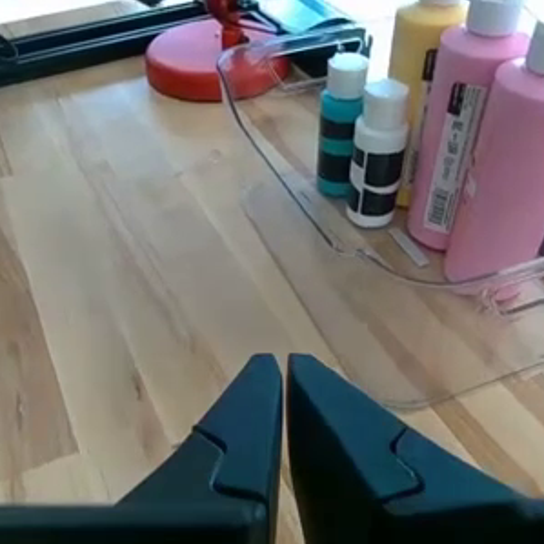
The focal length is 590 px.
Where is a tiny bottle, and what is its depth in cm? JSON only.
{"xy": [381, 126], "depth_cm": 37.4}
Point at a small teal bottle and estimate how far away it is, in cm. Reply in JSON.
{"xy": [341, 106], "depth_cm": 40.0}
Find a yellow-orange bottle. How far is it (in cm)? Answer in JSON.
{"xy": [433, 15], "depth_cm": 34.7}
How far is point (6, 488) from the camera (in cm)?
29.1
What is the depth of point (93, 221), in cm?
44.4
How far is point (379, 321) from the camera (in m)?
0.361
